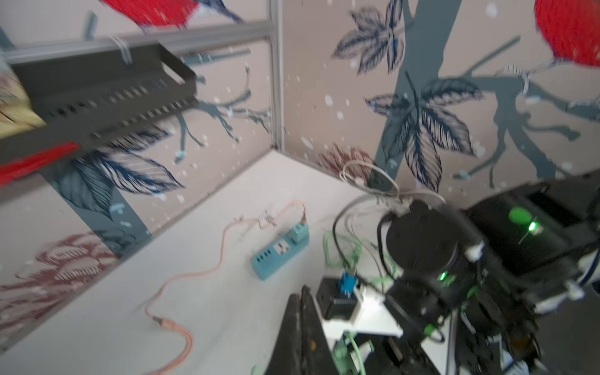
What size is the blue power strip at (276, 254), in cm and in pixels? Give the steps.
True size ≈ 15.8 cm
Edge pixels: (254, 271), (308, 231)
Apparent size = √((308 − 254)² + (271 − 231)²) = 67 px
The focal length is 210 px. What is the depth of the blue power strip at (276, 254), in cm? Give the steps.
Depth = focal length × true size / apparent size = 210 × 15.8 / 67 = 49.5 cm
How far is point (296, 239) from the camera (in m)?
0.523
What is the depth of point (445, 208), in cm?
18.9
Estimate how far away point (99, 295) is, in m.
0.466
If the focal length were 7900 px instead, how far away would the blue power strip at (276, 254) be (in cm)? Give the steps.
Depth = focal length × true size / apparent size = 7900 × 15.8 / 67 = 1863.0 cm
